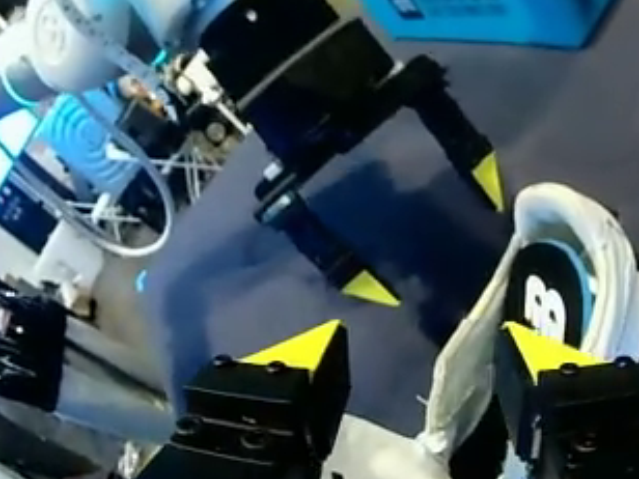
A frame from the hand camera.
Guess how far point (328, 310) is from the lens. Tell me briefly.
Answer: Estimated at 44 centimetres.
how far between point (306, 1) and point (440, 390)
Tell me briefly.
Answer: 21 centimetres or so.
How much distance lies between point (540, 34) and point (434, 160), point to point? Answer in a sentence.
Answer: My estimate is 18 centimetres.
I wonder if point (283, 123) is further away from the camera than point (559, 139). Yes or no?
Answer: no
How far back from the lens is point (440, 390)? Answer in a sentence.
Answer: I'd estimate 21 centimetres.
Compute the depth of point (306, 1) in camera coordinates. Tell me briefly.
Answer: Roughly 20 centimetres.
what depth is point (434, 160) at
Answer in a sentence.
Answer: I'd estimate 44 centimetres.
